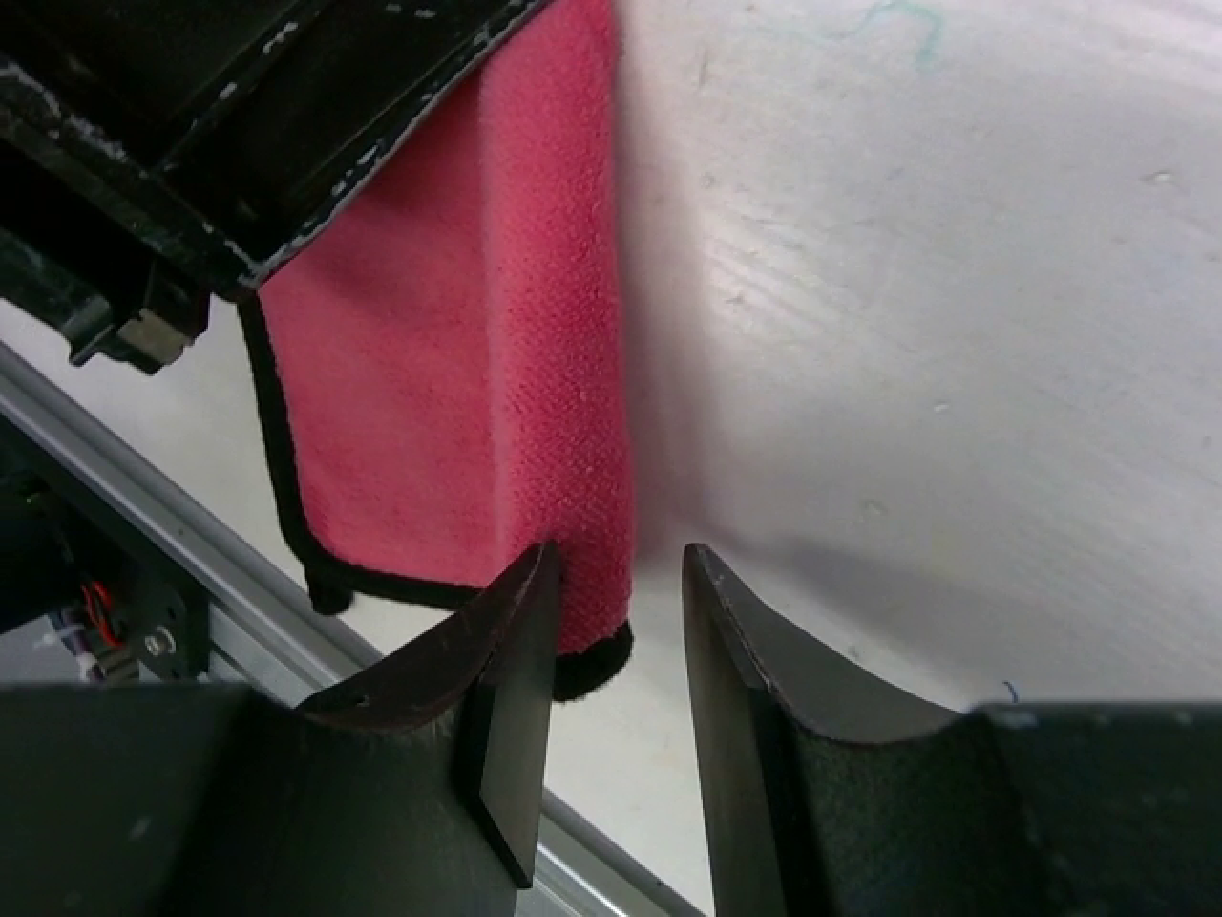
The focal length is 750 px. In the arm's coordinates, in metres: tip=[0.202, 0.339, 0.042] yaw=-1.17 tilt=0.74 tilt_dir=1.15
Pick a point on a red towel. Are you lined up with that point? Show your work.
Red towel: pixel (447, 428)
Where the gripper would land if it went straight down: (693, 506)
Offset right in the picture: about -0.060 m
Offset up in the picture: about 0.014 m
Picture right, in the arm's axes = (cos(yaw), sin(yaw)) = (cos(-1.17), sin(-1.17)) = (0.390, -0.921)
Picture up, in the arm's axes = (-sin(yaw), cos(yaw)) = (0.921, 0.390)
Move = offset right * picture right + offset up * picture up = -0.060 * (0.390, -0.921) + 0.014 * (0.921, 0.390) = (-0.011, 0.061) m
Target = tip + move = (0.202, 0.339) + (-0.011, 0.061) = (0.191, 0.400) m
Length of the move = sqrt((-0.011)^2 + 0.061^2) = 0.062 m
Lined up (within 0.02 m)? 0.062 >= 0.02, so no
